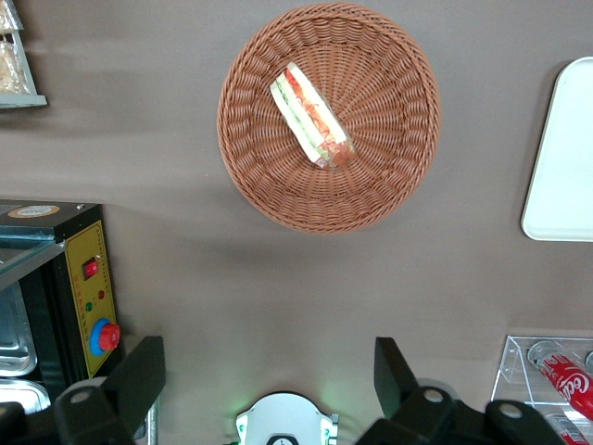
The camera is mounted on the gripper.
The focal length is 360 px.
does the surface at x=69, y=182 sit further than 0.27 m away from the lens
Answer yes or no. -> Yes
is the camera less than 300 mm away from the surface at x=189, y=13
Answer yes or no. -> No
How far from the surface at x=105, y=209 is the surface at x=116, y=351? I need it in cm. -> 25.9 cm
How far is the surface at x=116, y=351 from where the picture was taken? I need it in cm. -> 63.7 cm
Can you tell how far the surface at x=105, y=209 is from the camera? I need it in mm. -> 575 mm
